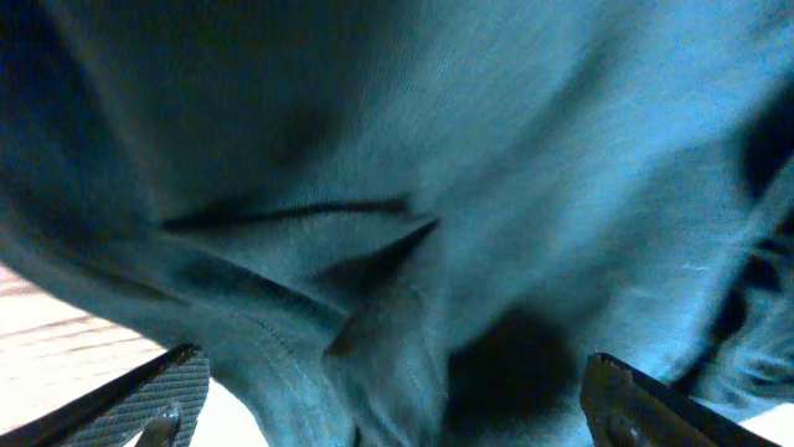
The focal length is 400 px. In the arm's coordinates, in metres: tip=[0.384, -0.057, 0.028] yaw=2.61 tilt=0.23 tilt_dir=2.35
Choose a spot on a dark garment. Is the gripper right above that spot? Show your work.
Dark garment: pixel (410, 198)
Going straight down, the gripper lands at: (370, 279)
Gap right in the picture ≈ 0.013 m
Gap up in the picture ≈ 0.026 m
Picture right, in the arm's axes = (cos(yaw), sin(yaw)) = (cos(2.61), sin(2.61)) = (-0.862, 0.507)
Picture up, in the arm's axes = (-sin(yaw), cos(yaw)) = (-0.507, -0.862)
Move = gap right * picture right + gap up * picture up = 0.013 * (-0.862, 0.507) + 0.026 * (-0.507, -0.862) = (-0.024, -0.016) m
Goal = tip + move = (0.384, -0.057) + (-0.024, -0.016) = (0.360, -0.073) m
Distance to move = sqrt((-0.024)^2 + (-0.016)^2) = 0.029 m
Lined up (within 0.02 m)? 0.029 >= 0.02, so no
